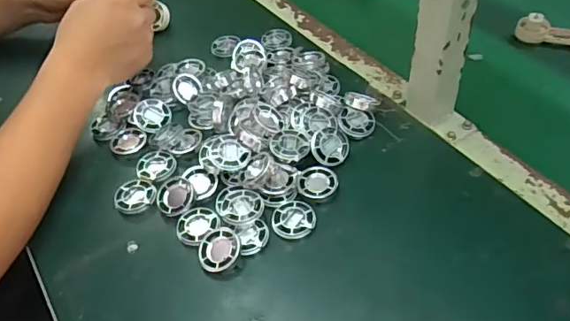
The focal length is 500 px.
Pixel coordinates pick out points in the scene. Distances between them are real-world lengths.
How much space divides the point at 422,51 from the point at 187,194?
0.268m

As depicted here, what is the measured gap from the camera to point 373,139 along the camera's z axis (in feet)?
1.703

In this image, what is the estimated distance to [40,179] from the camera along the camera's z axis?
0.471 meters

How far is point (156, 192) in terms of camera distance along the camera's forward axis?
494mm

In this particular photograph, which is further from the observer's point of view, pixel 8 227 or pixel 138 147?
pixel 138 147

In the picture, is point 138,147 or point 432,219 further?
point 138,147

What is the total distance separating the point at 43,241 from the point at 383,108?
374 millimetres

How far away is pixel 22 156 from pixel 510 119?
58.4 cm

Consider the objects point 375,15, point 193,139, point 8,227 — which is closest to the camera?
point 8,227

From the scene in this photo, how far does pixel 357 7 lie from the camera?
75.1cm

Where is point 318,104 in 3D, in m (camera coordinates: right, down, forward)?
(0.035, -0.058, 0.523)

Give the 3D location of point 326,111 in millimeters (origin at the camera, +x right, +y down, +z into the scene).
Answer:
(43, -51, 519)

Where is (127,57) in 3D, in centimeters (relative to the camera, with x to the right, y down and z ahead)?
(-17.5, -11.4, 56.7)

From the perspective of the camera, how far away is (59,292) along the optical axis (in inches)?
17.12

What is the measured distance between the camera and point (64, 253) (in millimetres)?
464

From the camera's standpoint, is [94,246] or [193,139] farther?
[193,139]

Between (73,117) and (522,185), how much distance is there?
45.1 centimetres

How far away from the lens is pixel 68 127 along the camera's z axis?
0.510 meters

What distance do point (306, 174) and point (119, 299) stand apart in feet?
0.663

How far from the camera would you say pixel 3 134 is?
46.9cm

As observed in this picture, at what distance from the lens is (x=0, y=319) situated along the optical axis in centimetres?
56.7

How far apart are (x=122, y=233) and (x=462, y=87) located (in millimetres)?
484

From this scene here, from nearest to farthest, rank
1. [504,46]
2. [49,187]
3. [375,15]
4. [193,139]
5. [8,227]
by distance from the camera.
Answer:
1. [8,227]
2. [49,187]
3. [193,139]
4. [504,46]
5. [375,15]
